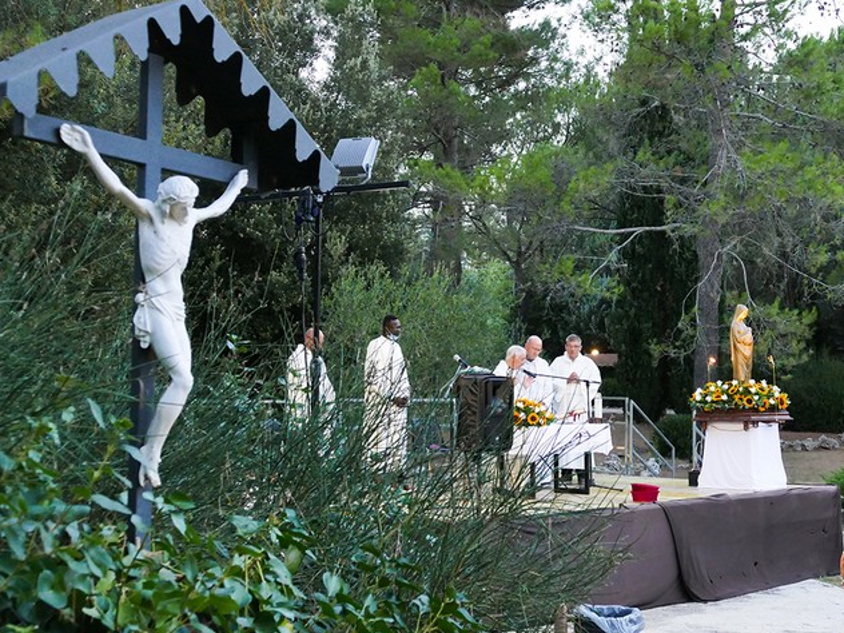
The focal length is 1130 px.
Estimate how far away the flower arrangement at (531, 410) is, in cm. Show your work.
Opposite edges: (513, 415), (554, 415)
Physical size: about 33.6 cm
Size in pixels = 554 - 513 = 41 px
Distance = focal length * physical size / size in pixels = 1130 * 33.6 / 41 = 926.0 cm
